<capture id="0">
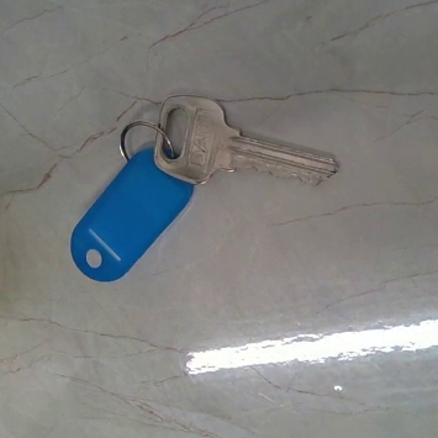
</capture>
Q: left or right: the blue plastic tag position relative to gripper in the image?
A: Left.
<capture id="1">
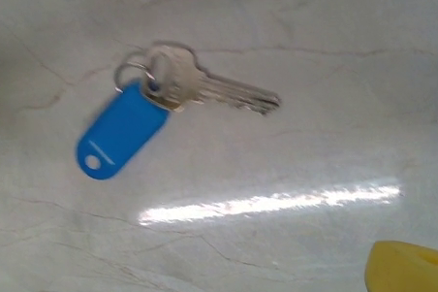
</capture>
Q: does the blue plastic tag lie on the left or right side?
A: Left.
